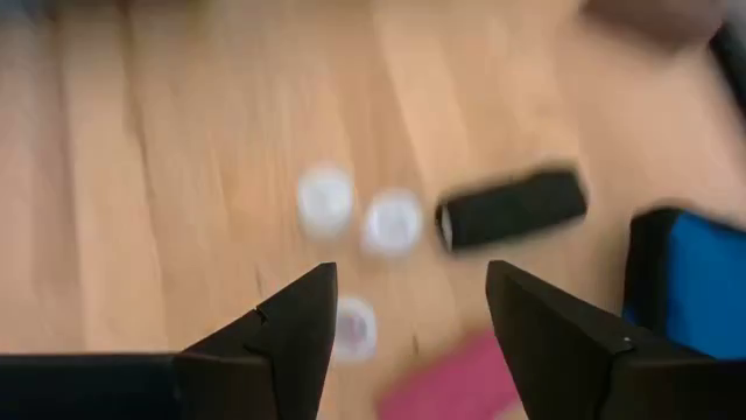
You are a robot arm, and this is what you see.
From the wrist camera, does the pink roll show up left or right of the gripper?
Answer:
right
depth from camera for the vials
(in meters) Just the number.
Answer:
0.267
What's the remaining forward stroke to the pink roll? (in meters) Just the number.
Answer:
0.089
